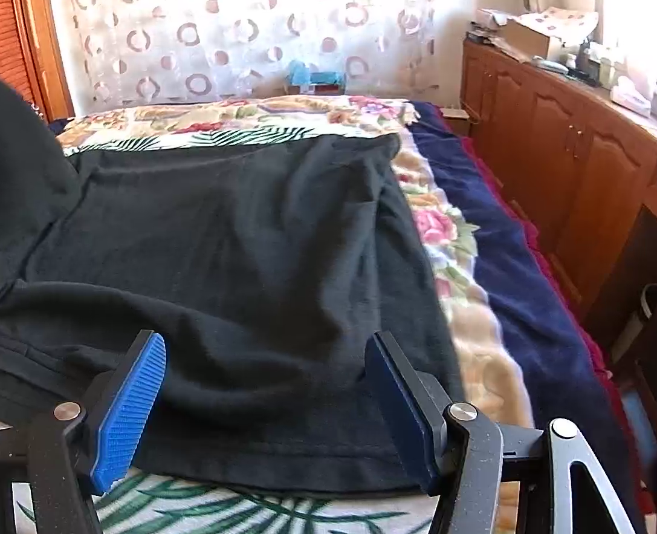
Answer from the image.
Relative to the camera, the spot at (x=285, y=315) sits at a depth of 22.7 cm.
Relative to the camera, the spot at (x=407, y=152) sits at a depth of 100.9 cm.
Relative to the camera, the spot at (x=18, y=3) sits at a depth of 74.4 cm.
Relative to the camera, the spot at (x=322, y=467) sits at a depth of 17.3 cm.
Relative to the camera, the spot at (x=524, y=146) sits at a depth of 137.1 cm.
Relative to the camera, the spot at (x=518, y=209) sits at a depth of 149.4 cm.
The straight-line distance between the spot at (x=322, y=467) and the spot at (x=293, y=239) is 17.0 cm.
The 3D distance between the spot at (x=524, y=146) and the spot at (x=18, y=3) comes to 204.6 cm.
